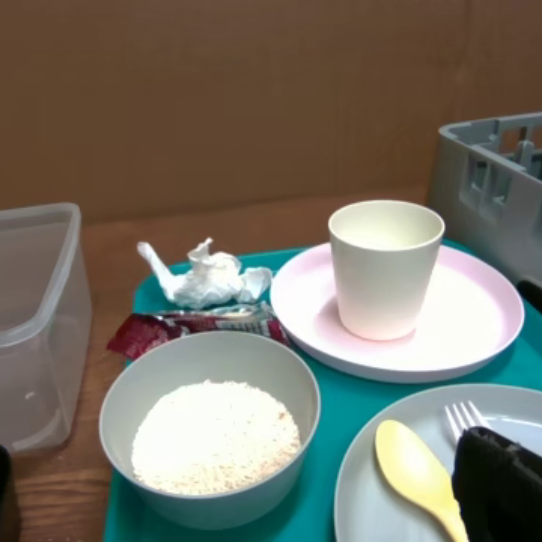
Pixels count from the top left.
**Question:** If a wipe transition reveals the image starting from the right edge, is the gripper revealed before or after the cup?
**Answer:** After

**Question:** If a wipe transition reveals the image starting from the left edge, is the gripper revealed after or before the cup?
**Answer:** Before

